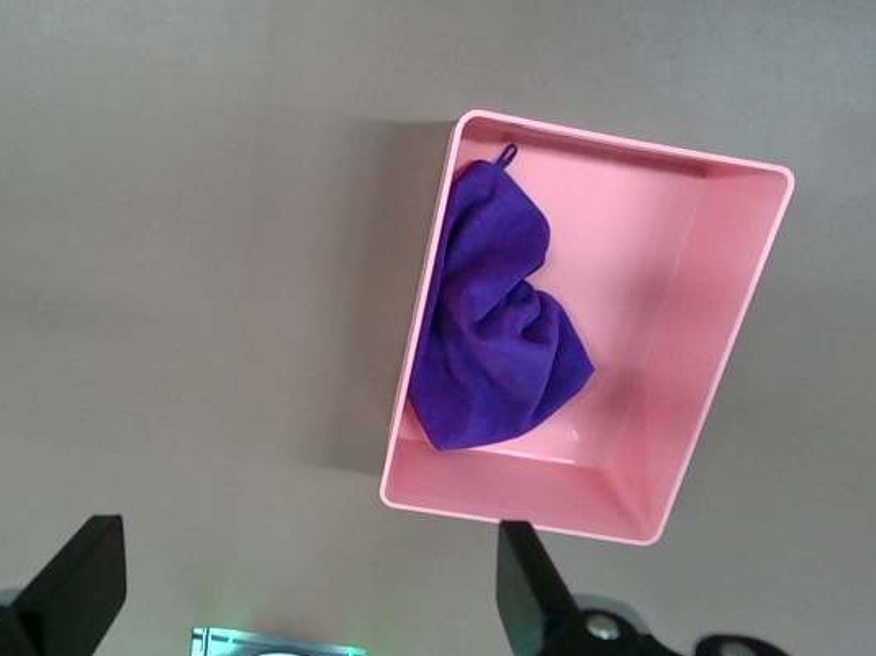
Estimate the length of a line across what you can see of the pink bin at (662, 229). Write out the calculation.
Actual span ~ 24.6 cm
Opposite edges: (418, 301), (724, 365)
Apparent span = sqrt((724 - 418)**2 + (365 - 301)**2) = 313 px
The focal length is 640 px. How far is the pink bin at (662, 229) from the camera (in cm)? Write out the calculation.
Depth = focal length * actual span / apparent span = 640 * 24.6 / 313 = 50.3 cm
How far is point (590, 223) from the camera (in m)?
0.55
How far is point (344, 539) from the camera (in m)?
0.66
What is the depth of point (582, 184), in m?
0.54
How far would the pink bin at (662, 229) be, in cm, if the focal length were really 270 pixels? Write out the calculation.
Depth = focal length * actual span / apparent span = 270 * 24.6 / 313 = 21.2 cm
